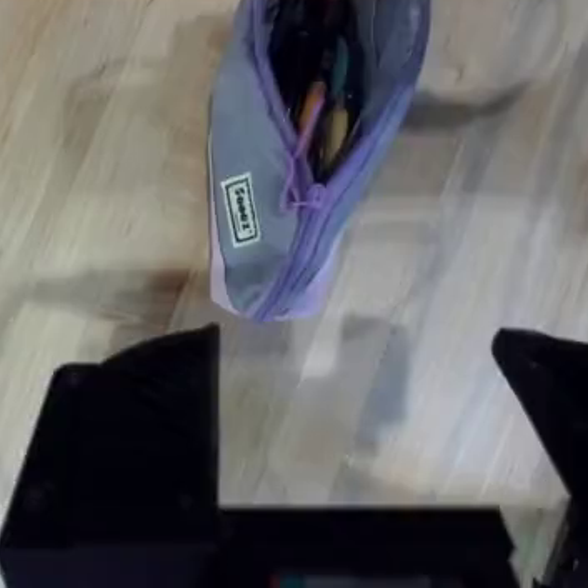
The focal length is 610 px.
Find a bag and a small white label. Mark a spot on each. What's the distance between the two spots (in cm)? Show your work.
Bag: pixel (280, 214), depth ≈ 32.4 cm
Small white label: pixel (235, 185), depth ≈ 34.1 cm
Difference in the image plane ≈ 3.0 cm
Depth difference = 34.1 - 32.4 = 1.7 cm
Distance = √(difference in the image plane² + depth difference²) = √(3.0² + 1.7²) = 3.4 cm
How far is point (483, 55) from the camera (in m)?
0.41
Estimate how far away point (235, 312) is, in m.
0.39
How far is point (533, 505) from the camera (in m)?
0.40
